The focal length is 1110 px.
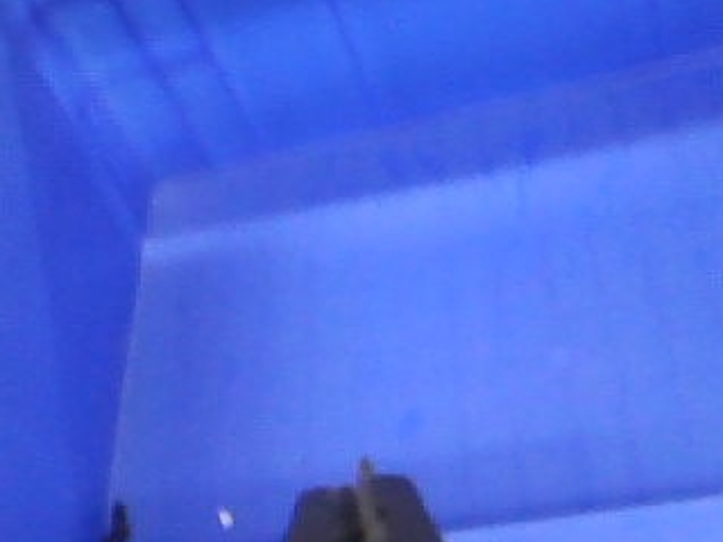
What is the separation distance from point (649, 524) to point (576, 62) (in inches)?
13.22

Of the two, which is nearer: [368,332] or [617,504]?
[617,504]

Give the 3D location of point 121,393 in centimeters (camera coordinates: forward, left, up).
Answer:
(51.4, 11.1, -5.7)

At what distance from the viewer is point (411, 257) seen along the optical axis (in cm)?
52.6

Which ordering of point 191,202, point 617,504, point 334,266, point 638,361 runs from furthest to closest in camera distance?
point 191,202 > point 334,266 > point 638,361 > point 617,504

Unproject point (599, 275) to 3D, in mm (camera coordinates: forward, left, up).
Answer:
(493, -105, -2)

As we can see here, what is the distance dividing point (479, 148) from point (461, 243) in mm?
55

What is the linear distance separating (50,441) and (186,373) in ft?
0.282

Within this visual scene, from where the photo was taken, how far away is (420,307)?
0.510m

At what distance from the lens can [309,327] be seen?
1.702 feet

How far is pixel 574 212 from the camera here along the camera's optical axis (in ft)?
1.685

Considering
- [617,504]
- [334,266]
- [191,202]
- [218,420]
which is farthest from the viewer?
[191,202]

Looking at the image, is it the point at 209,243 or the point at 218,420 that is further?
the point at 209,243

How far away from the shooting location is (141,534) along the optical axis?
473mm

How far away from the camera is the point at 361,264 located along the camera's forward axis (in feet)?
1.745

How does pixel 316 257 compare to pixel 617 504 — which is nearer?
pixel 617 504

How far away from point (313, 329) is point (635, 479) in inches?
6.34

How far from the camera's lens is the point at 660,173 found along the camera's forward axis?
1.666 feet

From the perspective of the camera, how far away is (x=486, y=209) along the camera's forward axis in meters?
0.529

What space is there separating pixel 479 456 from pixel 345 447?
58 mm

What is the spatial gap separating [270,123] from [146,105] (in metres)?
0.063

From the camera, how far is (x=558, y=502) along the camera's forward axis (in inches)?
17.26

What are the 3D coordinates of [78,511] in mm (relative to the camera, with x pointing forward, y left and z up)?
(459, 117, -99)
